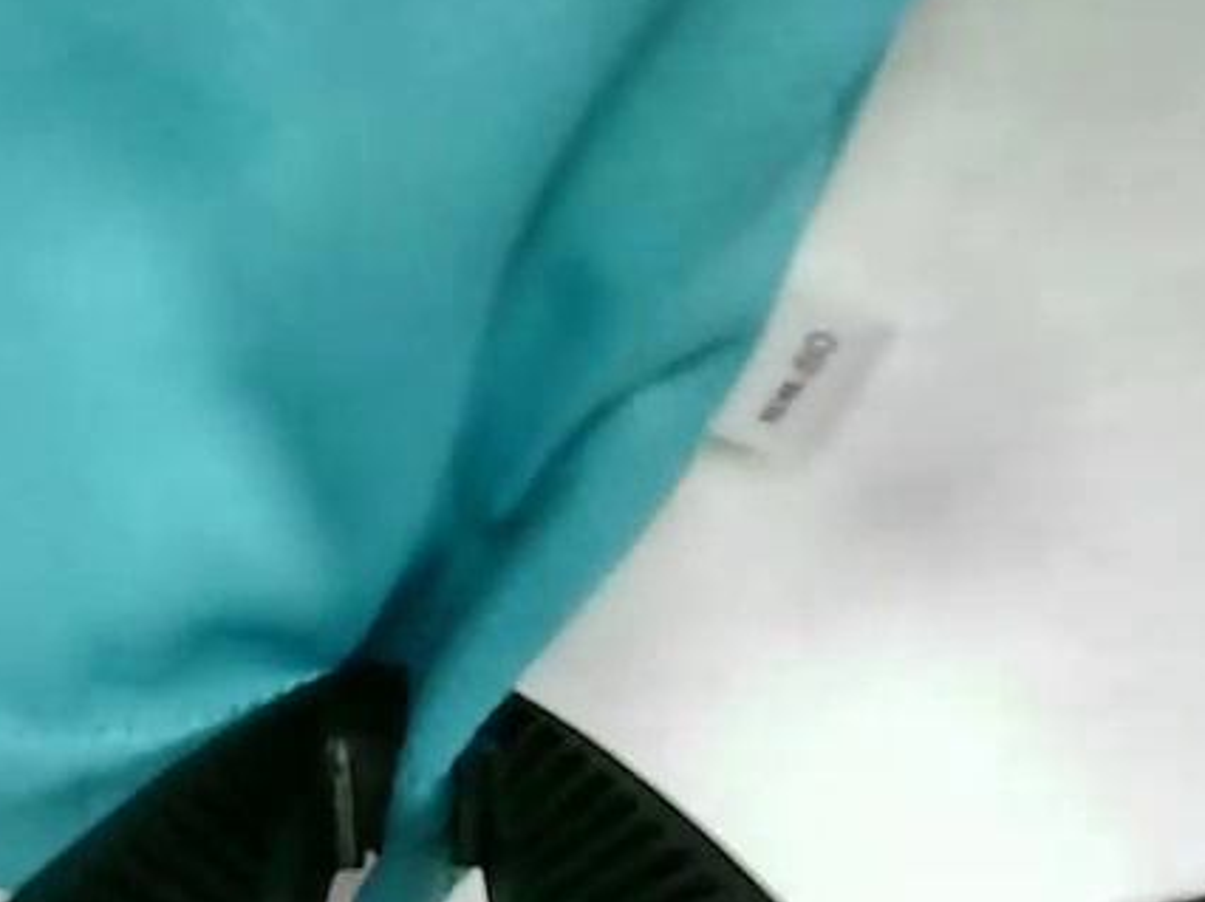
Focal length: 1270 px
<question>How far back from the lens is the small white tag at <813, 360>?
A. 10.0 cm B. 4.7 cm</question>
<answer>A</answer>
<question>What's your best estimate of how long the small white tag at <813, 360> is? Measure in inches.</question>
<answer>0.5 in</answer>
